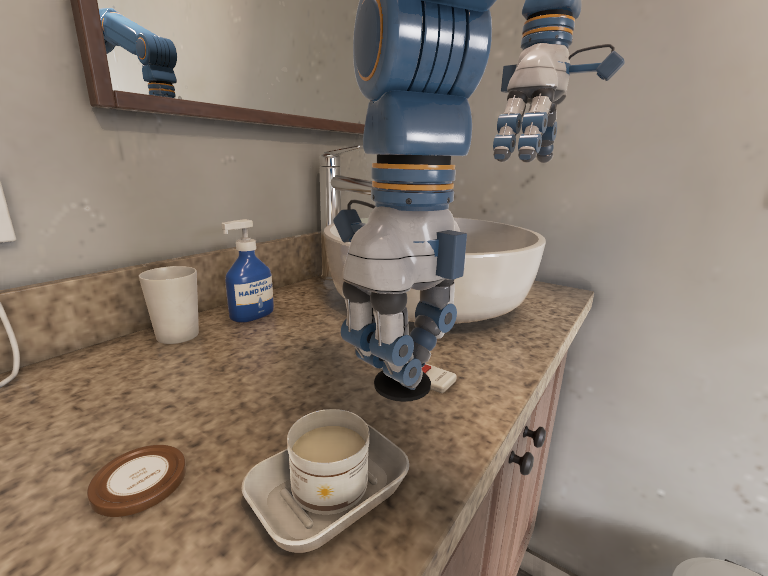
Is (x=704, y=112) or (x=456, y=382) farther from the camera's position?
(x=704, y=112)

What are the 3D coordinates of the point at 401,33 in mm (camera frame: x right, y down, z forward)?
(10, -140, 216)

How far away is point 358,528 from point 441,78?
319 mm

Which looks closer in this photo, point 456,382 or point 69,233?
point 456,382

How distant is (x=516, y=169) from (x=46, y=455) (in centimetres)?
91.2

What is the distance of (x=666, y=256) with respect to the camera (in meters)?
0.767

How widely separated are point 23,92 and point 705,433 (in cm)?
125.6

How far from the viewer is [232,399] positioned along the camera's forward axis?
44.5 centimetres

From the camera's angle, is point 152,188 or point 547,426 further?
point 547,426

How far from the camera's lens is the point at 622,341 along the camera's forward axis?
0.849 meters

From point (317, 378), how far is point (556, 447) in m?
0.785

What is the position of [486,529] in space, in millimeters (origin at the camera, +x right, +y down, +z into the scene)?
(156, 368, 596)

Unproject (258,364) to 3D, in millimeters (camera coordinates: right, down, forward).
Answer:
(-167, 102, 521)

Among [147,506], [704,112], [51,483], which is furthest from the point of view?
[704,112]

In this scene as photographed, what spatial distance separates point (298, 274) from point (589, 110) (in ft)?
2.255

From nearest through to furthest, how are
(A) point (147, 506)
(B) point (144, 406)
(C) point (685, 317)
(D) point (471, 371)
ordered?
1. (A) point (147, 506)
2. (B) point (144, 406)
3. (D) point (471, 371)
4. (C) point (685, 317)

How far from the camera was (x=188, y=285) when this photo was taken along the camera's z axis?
55.8 centimetres

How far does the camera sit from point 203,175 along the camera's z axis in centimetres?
66.2

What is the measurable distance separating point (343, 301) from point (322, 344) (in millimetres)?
186

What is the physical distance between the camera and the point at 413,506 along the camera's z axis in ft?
1.027

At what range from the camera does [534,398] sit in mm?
491

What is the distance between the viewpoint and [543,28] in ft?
1.514

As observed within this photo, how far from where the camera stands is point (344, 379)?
0.491 meters
